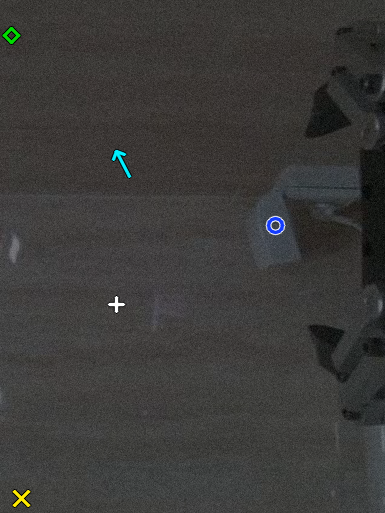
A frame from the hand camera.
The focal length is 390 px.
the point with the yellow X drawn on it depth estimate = 0.579m.
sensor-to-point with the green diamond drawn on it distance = 0.288m.
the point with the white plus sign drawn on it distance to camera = 0.619m.
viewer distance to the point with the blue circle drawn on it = 0.547m.
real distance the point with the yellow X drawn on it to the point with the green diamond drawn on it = 0.598m.
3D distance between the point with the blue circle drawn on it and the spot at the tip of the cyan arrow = 0.190m.
